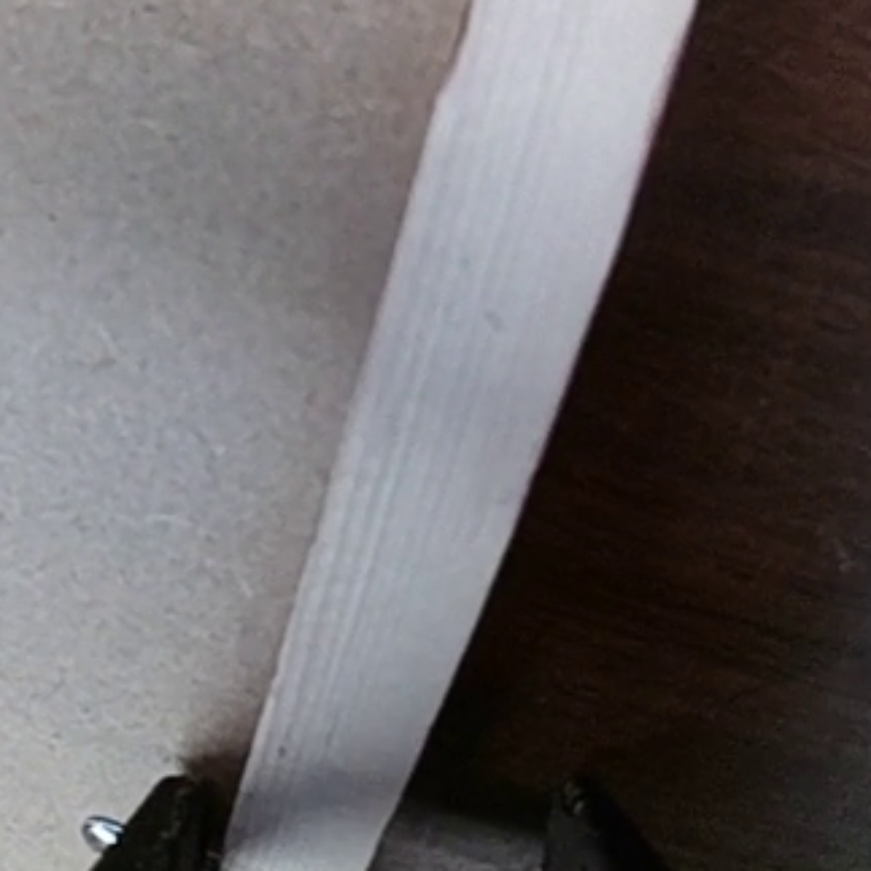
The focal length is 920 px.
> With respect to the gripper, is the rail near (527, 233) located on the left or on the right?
Right, that's it.
